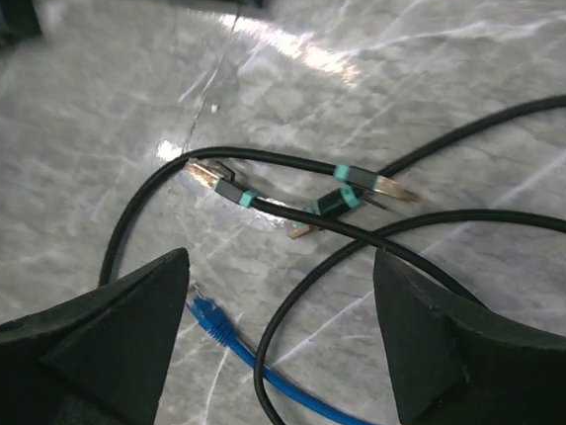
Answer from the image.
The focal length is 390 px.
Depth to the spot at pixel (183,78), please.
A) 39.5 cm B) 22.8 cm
B)
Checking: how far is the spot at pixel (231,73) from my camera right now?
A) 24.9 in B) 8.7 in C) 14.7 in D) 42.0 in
B)
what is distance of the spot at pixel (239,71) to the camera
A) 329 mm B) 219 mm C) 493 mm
B)
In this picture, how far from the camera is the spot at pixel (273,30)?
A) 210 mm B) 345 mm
A)
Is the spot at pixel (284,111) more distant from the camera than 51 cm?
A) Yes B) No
B)
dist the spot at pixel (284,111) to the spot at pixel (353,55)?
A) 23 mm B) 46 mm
B)
